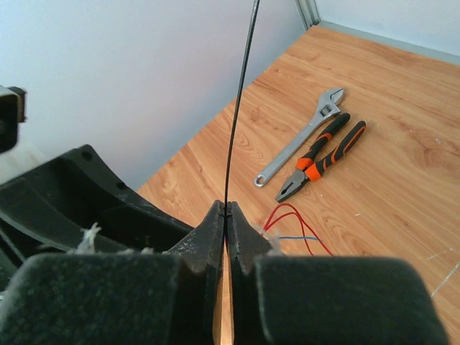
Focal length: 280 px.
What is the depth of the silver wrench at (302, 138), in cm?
53.6
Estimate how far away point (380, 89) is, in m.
0.505
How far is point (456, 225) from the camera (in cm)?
34.9
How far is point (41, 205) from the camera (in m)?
0.155
